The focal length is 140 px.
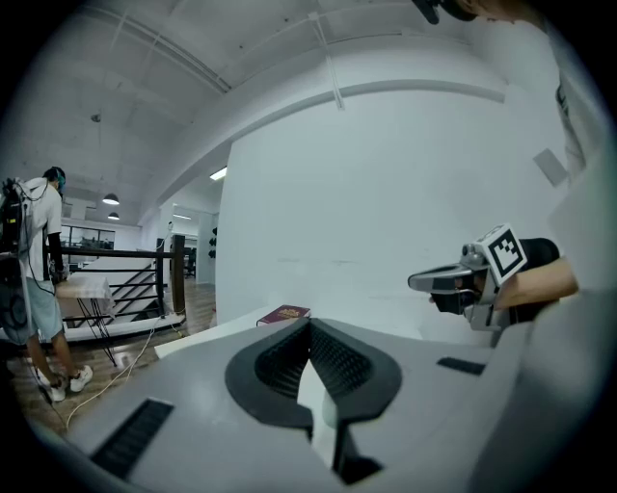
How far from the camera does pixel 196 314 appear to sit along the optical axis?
2009mm

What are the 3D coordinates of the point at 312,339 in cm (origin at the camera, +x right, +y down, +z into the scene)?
(0.3, 6.9, 9.7)

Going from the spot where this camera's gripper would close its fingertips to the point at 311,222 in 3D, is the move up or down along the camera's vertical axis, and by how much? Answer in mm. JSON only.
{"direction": "up", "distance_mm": 175}

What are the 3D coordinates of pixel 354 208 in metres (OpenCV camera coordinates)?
(0.221, -0.181, 0.671)

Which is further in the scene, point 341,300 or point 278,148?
point 278,148

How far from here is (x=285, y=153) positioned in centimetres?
87.0

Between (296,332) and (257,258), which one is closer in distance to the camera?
(296,332)

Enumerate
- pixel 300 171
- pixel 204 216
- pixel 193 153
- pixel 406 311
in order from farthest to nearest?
pixel 204 216
pixel 193 153
pixel 300 171
pixel 406 311

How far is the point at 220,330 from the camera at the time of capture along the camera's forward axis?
496mm

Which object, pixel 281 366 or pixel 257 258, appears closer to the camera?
pixel 281 366

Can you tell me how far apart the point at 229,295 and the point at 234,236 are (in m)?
0.447

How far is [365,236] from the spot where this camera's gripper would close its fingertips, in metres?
0.599

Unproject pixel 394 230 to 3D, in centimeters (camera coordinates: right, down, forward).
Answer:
(38.5, -6.8, 59.1)

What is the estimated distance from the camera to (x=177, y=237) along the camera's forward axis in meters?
1.649

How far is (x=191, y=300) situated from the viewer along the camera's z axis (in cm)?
252.1

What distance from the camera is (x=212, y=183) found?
3.686 m

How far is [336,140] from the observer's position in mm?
728

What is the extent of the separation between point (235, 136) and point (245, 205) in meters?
0.800

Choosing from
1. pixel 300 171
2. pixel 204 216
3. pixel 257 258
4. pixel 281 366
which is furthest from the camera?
pixel 204 216

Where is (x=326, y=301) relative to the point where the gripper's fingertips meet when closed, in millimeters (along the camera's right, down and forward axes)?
(82, 226, 586)

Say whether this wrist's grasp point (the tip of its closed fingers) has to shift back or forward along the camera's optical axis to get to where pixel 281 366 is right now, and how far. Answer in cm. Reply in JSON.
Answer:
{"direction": "back", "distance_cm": 4.0}

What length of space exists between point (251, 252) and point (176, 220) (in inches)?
194.44

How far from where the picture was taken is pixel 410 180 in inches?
22.31

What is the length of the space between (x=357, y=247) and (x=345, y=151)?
530 millimetres

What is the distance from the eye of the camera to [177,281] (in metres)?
1.640

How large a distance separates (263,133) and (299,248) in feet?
3.324

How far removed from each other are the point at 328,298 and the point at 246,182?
38.67 inches
